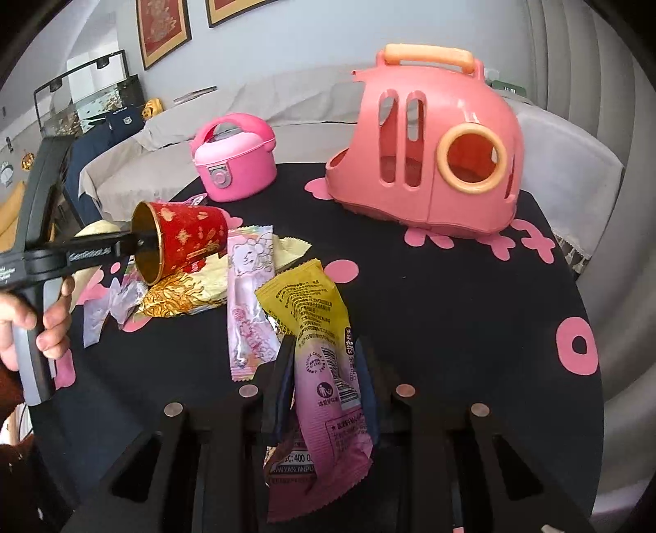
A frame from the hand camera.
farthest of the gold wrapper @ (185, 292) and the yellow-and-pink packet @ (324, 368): The gold wrapper.
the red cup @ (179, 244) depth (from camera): 176 mm.
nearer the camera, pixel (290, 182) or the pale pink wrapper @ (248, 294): The pale pink wrapper @ (248, 294).
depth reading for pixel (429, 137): 158 mm.
